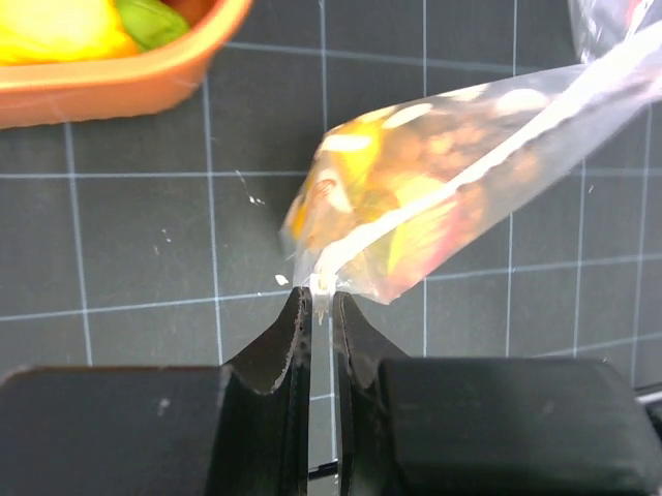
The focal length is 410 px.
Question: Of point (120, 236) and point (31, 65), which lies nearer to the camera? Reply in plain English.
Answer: Comparing point (120, 236) with point (31, 65), the nearer to the camera is point (31, 65).

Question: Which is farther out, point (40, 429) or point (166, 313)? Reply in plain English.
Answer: Given point (40, 429) and point (166, 313), the farther one from the lens is point (166, 313).

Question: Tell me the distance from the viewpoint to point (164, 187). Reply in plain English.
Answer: The camera sees point (164, 187) at a depth of 33.3 centimeters.

